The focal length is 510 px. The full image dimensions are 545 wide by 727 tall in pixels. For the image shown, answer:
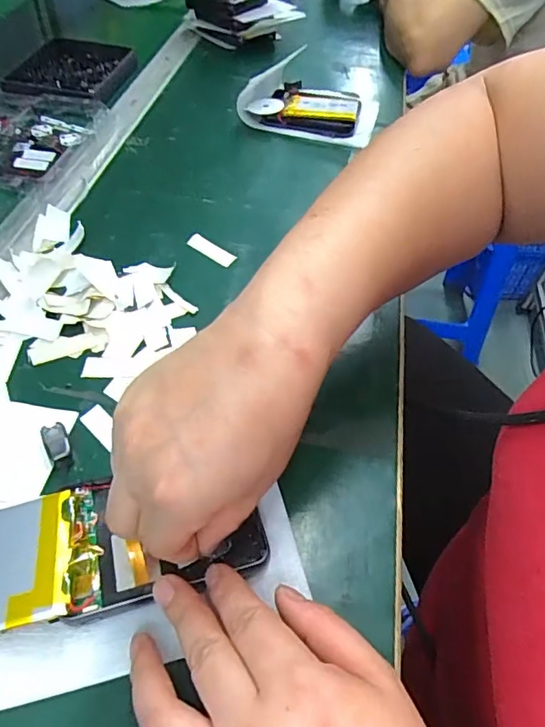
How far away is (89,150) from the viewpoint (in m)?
0.524

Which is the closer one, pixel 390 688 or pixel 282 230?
pixel 390 688

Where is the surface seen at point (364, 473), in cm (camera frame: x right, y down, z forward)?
(5.7, 6.8, 31.6)

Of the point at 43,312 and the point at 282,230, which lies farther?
the point at 282,230

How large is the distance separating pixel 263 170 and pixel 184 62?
0.908 feet

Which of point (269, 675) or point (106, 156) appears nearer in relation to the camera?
point (269, 675)

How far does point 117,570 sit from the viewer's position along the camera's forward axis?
0.262 metres

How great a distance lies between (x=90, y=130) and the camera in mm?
545

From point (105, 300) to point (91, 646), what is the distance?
0.768 feet

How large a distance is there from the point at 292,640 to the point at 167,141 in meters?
0.511

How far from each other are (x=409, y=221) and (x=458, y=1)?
1.934 ft

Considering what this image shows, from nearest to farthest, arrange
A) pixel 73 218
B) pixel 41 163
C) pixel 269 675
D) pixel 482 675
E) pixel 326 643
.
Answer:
1. pixel 269 675
2. pixel 326 643
3. pixel 482 675
4. pixel 73 218
5. pixel 41 163

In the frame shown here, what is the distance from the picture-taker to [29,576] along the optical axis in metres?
0.245

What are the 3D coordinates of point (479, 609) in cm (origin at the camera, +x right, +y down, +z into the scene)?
(13.5, 16.1, 33.3)

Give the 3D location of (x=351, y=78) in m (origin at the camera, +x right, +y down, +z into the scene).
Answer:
(0.107, -0.385, 0.689)

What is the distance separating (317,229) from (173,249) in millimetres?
219

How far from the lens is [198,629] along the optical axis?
220 mm

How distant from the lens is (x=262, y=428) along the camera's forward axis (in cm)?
21.1

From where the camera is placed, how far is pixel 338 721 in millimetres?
178

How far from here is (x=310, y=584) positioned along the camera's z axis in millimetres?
268

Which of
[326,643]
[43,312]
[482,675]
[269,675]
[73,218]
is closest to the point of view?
[269,675]

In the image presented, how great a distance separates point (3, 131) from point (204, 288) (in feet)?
1.029

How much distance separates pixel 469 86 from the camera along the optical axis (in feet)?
0.938
